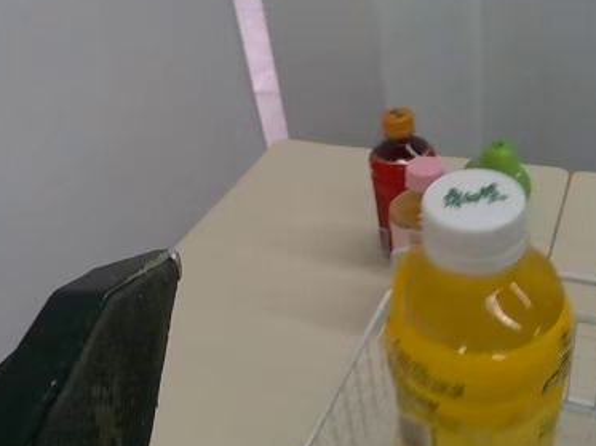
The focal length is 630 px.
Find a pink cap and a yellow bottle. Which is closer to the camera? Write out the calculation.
Pink cap: at (422, 168), depth ≈ 48.0 cm
Yellow bottle: at (478, 336), depth ≈ 17.0 cm
Depths: 17.0 < 48.0
Closer to the camera: yellow bottle
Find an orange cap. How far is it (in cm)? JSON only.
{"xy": [397, 120], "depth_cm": 54.4}
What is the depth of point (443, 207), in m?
0.165
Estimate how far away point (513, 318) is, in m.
0.169
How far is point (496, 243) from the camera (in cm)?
15.8
